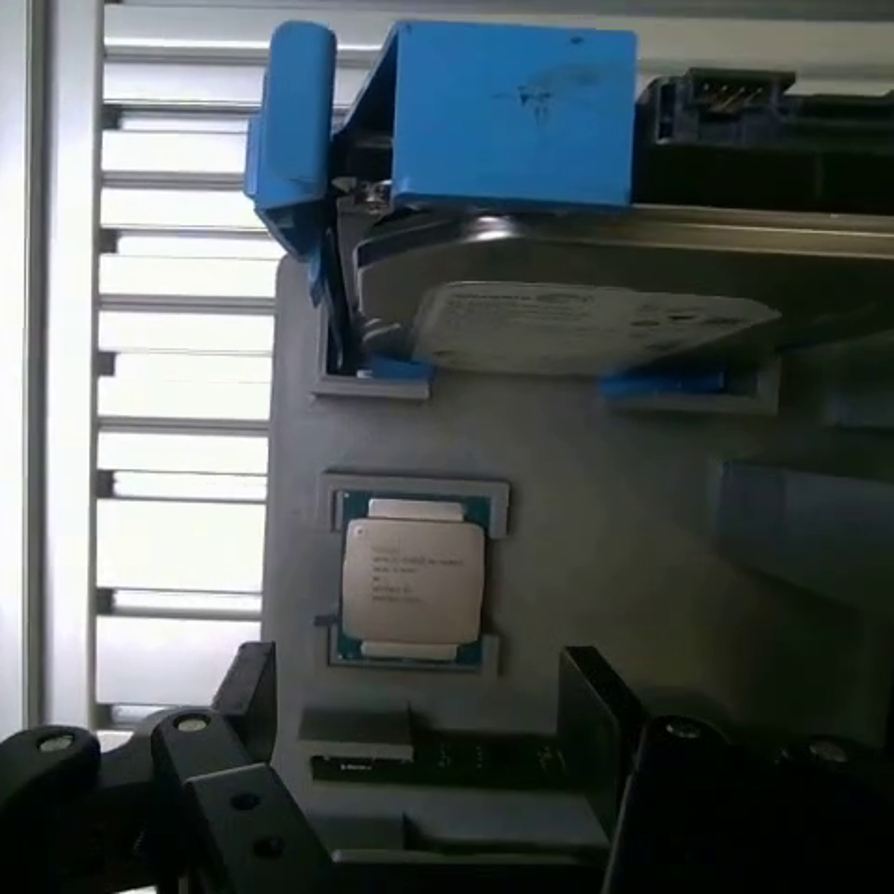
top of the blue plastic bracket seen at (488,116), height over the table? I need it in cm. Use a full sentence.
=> Measured up from the table, the highest point of the blue plastic bracket seen at (488,116) is at 16.3 cm.
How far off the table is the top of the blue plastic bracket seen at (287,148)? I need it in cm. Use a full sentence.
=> The top of the blue plastic bracket seen at (287,148) is 16.7 cm above the table.
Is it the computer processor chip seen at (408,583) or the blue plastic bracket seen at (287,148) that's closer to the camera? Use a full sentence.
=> Looking at the computer processor chip seen at (408,583) and the blue plastic bracket seen at (287,148), what sits nearer the lens is the blue plastic bracket.
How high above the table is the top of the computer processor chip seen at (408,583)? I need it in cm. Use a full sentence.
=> Measured up from the table, the highest point of the computer processor chip seen at (408,583) is at 2.1 cm.
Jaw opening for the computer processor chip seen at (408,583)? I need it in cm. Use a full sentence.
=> From the image, the width of the computer processor chip seen at (408,583) is estimated at 4.2 cm.
